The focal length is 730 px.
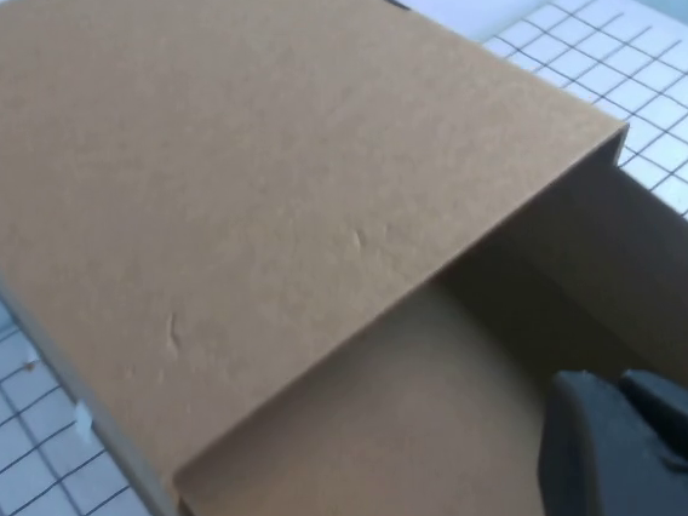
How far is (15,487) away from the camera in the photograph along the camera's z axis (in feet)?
1.85

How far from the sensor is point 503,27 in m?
0.90

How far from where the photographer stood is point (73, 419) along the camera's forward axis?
1.959ft

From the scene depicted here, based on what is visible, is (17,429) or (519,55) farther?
(519,55)

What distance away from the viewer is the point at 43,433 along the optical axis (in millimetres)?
591

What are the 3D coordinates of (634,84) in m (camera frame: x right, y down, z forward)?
(0.314, -0.188, 0.817)

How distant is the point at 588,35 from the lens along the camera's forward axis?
2.872 ft

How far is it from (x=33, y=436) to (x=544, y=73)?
643 mm

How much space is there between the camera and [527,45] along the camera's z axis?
34.29 inches

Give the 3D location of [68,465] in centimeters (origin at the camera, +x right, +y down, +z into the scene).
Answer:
(-21.7, 16.4, 57.2)

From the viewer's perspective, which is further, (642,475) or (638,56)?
(638,56)

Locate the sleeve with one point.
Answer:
(241, 177)

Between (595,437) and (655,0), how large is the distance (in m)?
0.98

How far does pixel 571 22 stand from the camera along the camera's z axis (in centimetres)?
89.2

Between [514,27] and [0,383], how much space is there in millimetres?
683

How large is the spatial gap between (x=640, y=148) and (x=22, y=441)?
2.091 feet

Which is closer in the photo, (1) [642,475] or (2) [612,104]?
(1) [642,475]

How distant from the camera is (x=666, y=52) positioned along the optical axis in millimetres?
848
